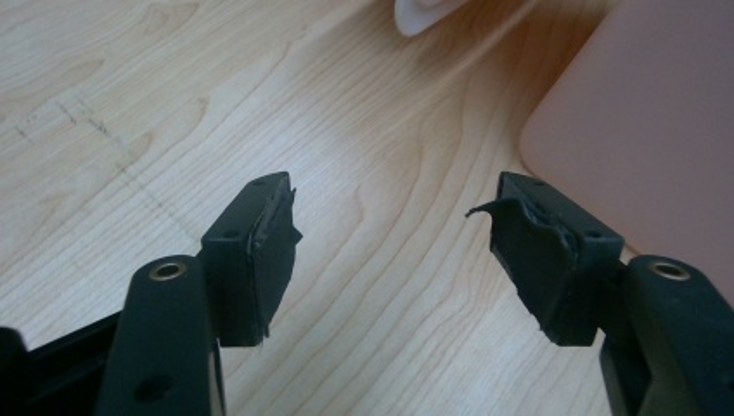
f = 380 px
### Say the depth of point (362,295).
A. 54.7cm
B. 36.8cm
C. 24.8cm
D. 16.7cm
D

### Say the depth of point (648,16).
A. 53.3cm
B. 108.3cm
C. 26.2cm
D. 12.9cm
D

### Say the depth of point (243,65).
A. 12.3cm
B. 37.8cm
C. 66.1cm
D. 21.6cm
D

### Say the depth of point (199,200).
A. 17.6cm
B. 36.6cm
A

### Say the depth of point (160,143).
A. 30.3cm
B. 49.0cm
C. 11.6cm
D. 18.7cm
D

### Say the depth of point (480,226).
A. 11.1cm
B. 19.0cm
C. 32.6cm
B

